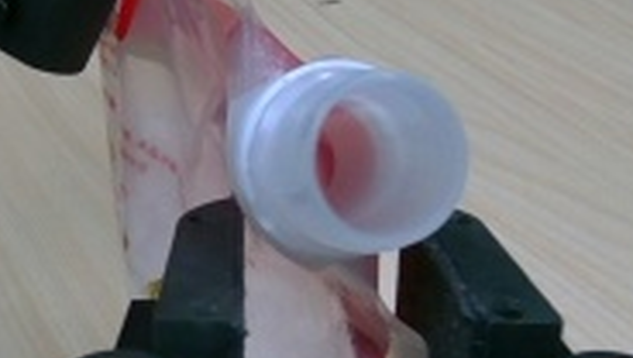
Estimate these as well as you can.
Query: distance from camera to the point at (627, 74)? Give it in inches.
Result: around 16.7 in
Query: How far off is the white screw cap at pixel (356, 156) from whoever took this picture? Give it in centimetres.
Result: around 8.2 cm
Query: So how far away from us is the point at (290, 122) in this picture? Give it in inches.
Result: around 3.1 in
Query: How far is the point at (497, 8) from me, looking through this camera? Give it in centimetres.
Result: around 47.4 cm
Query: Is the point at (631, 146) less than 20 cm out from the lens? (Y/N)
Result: N
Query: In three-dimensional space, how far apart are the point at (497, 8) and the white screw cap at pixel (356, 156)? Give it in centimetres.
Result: around 41.9 cm
